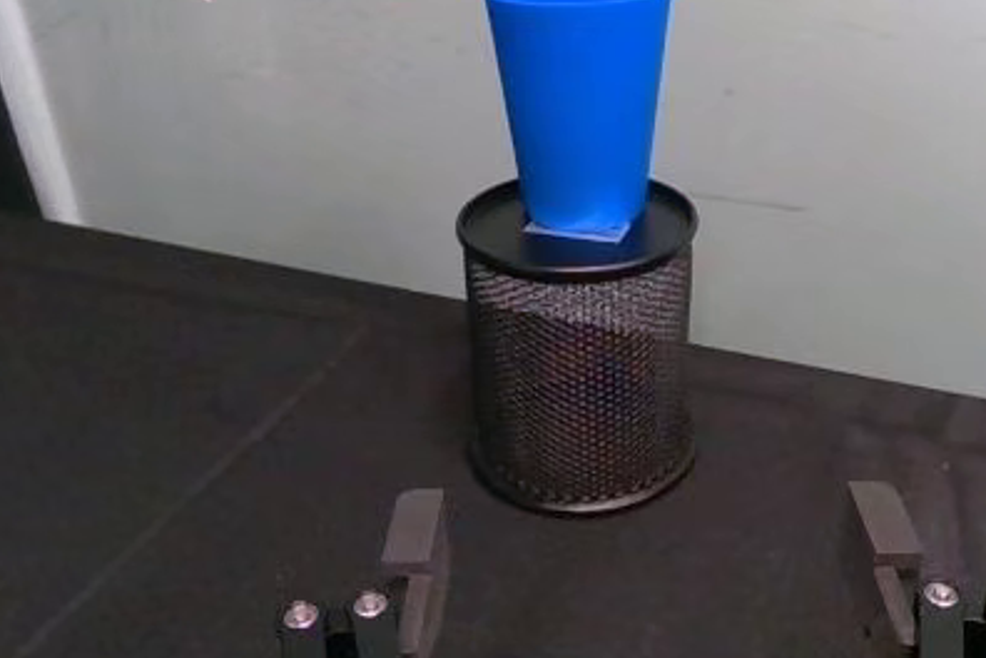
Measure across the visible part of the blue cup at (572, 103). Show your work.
Actual span ~ 5.0 cm
Endpoints: (506, 103), (658, 103)
Span in pixels = 658 - 506 = 152 px
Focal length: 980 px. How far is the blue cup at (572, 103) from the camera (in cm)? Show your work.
Depth = focal length * actual span / span in pixels = 980 * 5.0 / 152 = 32.2 cm
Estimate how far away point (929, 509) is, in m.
0.343
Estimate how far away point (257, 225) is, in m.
0.921
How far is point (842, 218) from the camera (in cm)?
67.4
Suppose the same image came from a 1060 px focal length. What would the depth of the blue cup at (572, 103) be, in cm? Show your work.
Depth = focal length * actual span / span in pixels = 1060 * 5.0 / 152 = 34.9 cm
